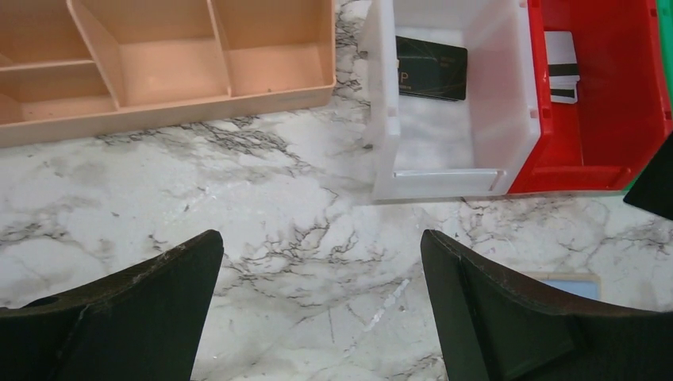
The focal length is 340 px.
Question: To push the white bin @ (451, 146) off the farther of the photo's left and right edges, which side of it do I poke, right or left?
(a) right (b) left
Answer: a

Question: If you covered the half of the photo that doesn't show the white bin @ (451, 146), which half would stay visible, right or left?
(a) left (b) right
Answer: b

